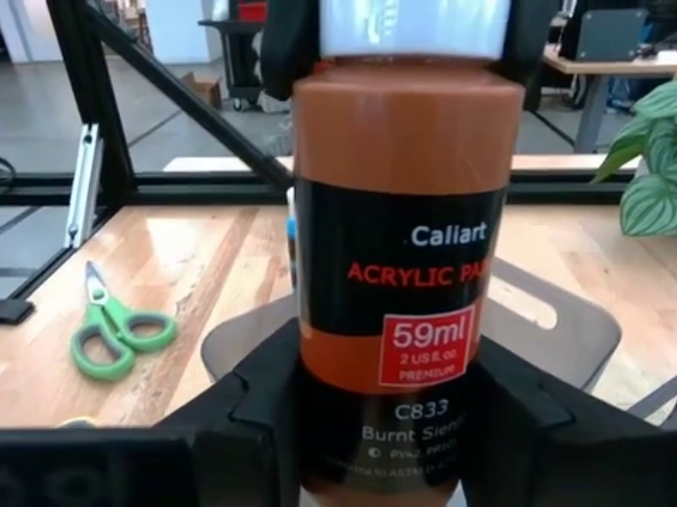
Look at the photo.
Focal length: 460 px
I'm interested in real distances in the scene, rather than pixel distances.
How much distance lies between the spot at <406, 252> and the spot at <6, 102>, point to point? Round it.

About 211 inches.

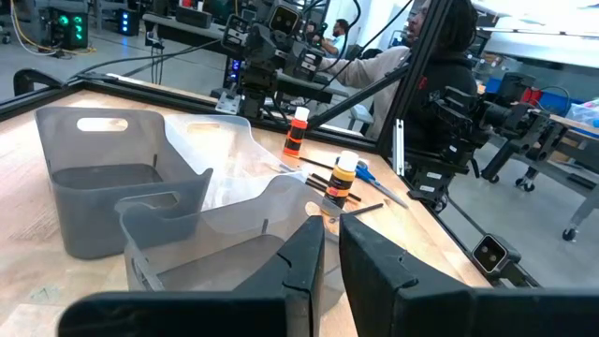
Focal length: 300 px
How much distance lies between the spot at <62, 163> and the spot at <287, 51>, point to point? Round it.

About 15 inches.

